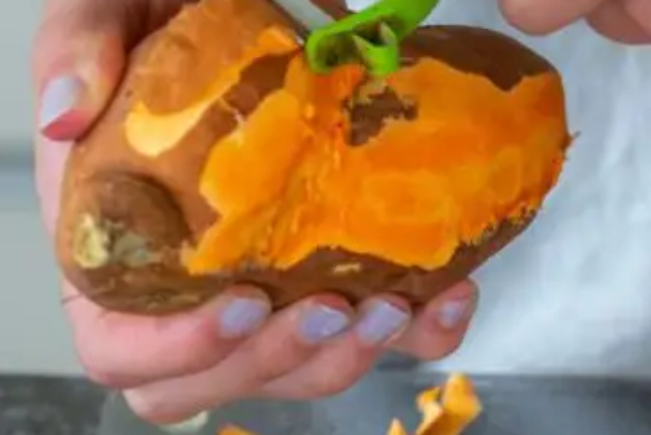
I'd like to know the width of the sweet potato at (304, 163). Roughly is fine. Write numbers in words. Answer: sixty-four millimetres
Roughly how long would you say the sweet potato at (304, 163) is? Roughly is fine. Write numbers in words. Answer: one hundred thirteen millimetres
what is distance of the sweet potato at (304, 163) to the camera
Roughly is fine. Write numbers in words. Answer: seven hundred forty millimetres
